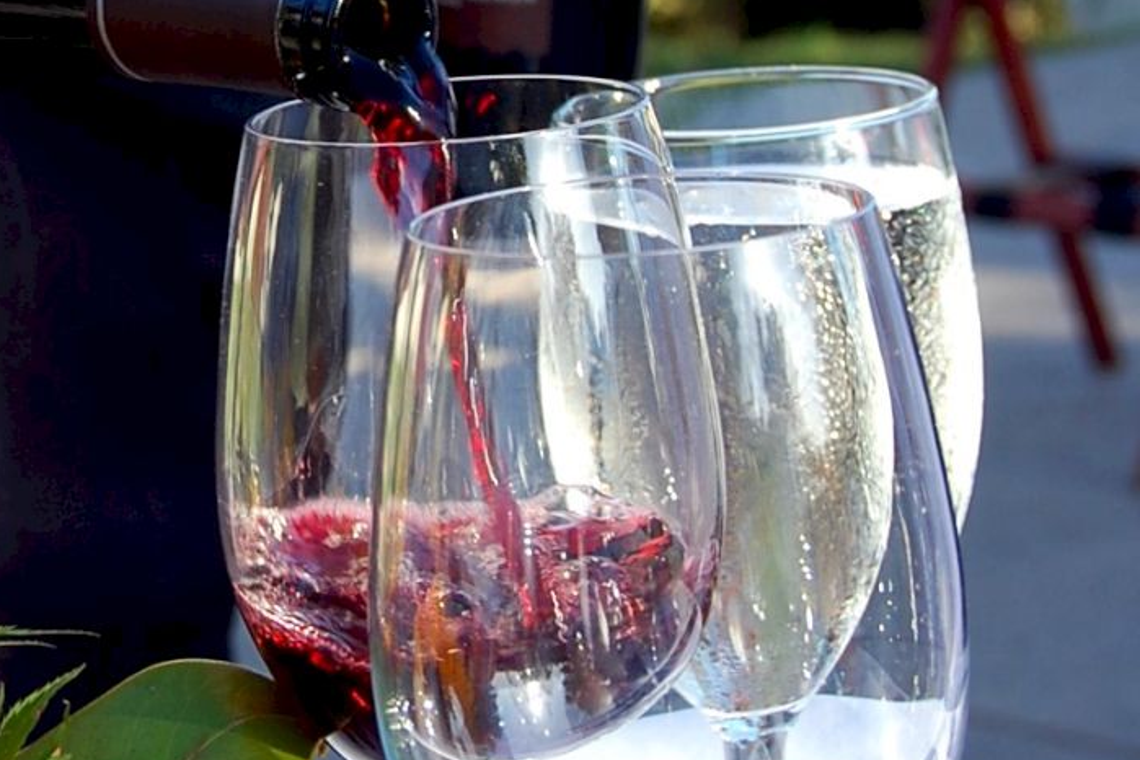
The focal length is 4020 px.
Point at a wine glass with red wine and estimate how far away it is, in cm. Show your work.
Position in the image: (341, 338)
Edges: (253, 638), (459, 80)
Size in pixels = √((459 - 253)² + (638 - 80)²) = 595 px
True size ≈ 11.0 cm
Depth = focal length × true size / size in pixels = 4020 × 11.0 / 595 = 74.3 cm
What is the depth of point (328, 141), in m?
0.755
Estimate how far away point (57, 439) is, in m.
1.051
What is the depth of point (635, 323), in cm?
67.8
